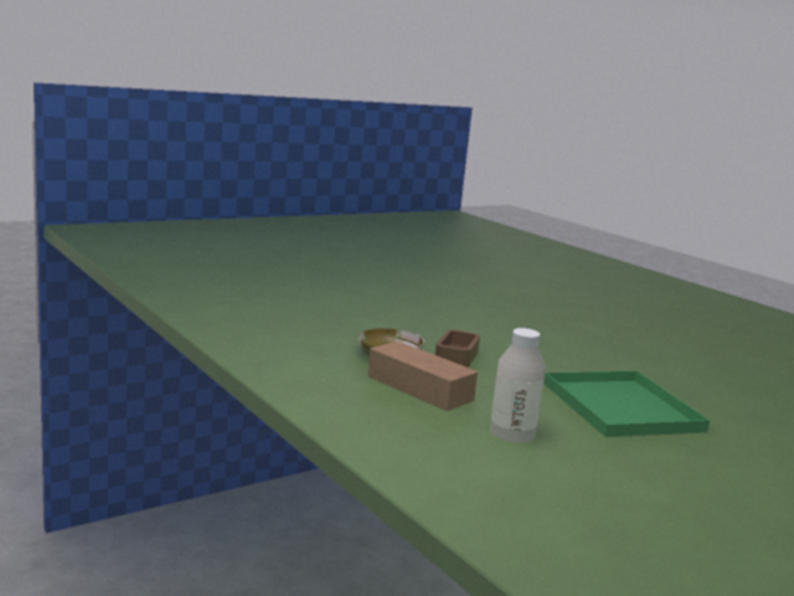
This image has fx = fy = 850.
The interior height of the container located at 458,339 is 2.1 centimeters.
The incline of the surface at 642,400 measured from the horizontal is 0°.
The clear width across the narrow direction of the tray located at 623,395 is 14.1 centimeters.
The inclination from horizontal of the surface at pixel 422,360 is 1°.
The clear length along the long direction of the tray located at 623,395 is 16.5 centimeters.
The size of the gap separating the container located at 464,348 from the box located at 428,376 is 6.7 centimeters.
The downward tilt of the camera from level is 16°.
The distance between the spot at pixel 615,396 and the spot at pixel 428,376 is 27.1 centimeters.
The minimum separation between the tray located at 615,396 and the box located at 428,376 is 12.3 centimeters.
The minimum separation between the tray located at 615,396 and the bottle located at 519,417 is 8.4 centimeters.
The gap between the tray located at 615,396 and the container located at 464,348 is 10.8 centimeters.
